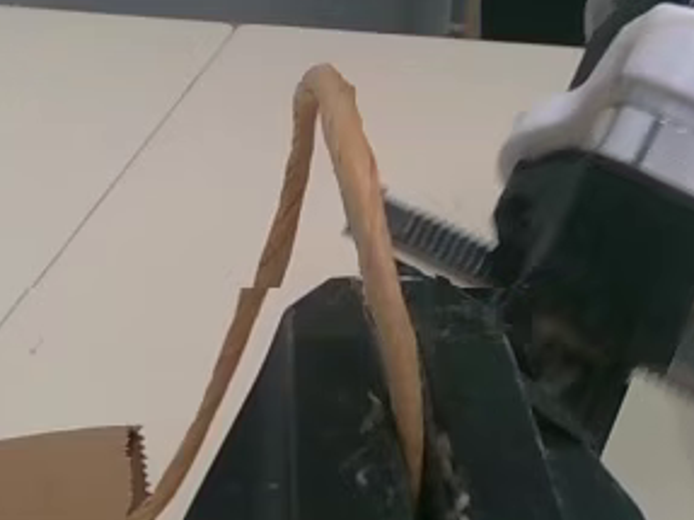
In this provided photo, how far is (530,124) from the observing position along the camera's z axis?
219mm

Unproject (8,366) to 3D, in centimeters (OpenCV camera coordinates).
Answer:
(-13.8, 4.3, 38.5)

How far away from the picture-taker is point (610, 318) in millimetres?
196

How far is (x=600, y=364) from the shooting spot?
0.21m

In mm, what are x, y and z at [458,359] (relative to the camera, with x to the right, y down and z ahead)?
(8, 7, 71)

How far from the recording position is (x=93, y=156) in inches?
20.99

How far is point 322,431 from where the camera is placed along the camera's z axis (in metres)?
0.07

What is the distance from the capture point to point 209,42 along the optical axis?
0.67m

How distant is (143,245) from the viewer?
1.501ft

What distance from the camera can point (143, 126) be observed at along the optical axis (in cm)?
56.3

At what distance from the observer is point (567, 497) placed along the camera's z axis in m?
0.07
